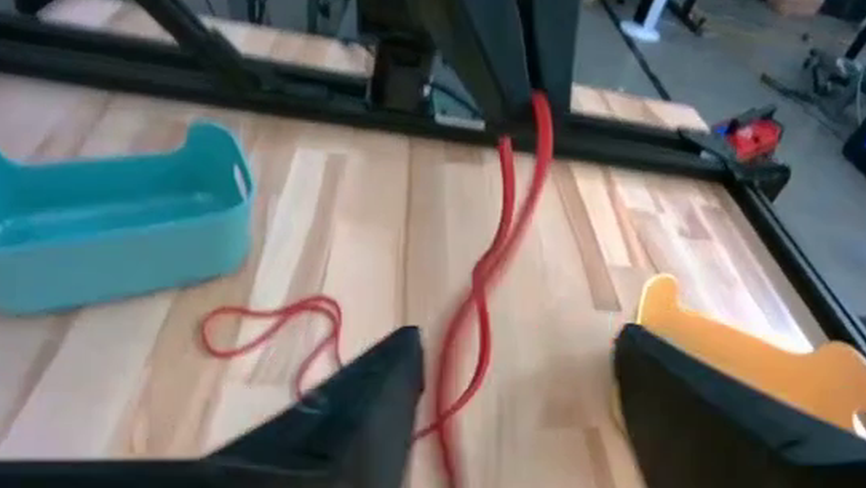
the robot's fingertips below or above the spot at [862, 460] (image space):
above
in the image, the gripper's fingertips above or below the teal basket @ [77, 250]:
below
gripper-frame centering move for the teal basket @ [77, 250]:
8.6 in left, 1.3 in down
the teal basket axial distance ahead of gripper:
6.1 in
